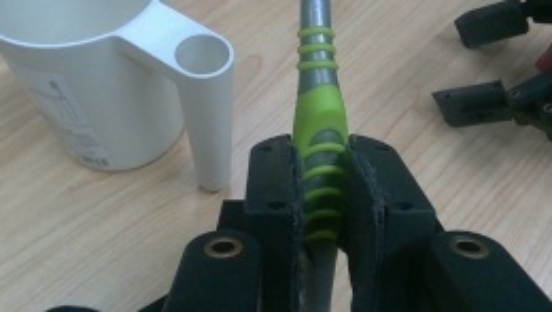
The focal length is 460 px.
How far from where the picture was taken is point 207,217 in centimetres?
24.0

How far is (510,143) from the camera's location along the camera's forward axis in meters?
0.28

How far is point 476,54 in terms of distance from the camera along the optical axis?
12.45 inches

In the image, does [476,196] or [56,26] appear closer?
[56,26]

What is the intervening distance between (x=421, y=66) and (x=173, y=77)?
0.19 meters

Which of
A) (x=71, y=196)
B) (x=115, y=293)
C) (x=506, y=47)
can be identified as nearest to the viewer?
(x=115, y=293)

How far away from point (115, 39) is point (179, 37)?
24mm

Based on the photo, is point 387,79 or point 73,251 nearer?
point 73,251

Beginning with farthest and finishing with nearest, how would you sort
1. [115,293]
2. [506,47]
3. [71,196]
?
[506,47], [71,196], [115,293]

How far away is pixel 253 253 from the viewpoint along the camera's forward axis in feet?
0.24

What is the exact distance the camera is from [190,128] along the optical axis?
7.83 inches

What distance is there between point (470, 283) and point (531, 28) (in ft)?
1.09

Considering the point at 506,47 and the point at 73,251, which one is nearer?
the point at 73,251

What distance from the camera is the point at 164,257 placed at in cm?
22.7

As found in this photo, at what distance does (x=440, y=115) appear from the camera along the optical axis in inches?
11.24

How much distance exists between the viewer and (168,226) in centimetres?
23.6

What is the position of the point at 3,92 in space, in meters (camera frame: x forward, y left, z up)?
(0.276, 0.164, 0.038)

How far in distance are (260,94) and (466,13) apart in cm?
14.8

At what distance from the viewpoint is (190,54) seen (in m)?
0.17

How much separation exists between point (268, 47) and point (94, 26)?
0.367ft

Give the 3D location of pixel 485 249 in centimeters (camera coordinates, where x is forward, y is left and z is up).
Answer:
(7.2, -3.3, -1.5)

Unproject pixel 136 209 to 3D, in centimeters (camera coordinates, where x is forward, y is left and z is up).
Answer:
(24.0, 7.3, -2.8)
